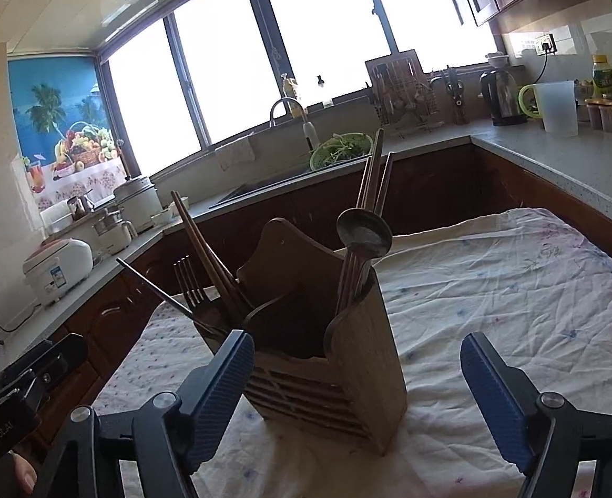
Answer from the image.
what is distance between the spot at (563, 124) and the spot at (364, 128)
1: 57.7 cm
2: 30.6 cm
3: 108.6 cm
3: 108.6 cm
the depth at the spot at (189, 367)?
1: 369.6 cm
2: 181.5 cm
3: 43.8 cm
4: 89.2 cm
3: 43.8 cm
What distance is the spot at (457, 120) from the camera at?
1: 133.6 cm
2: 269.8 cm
1: 133.6 cm
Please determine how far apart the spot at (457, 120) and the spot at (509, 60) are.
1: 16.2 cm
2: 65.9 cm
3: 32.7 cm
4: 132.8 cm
2: 65.9 cm
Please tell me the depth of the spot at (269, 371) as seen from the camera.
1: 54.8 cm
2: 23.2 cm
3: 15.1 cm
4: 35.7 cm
2: 23.2 cm
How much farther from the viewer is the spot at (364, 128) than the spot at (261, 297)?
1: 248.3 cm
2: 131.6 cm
2: 131.6 cm
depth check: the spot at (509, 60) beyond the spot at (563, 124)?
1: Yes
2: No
1: Yes
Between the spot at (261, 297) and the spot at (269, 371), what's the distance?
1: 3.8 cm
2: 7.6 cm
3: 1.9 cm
2: 7.6 cm
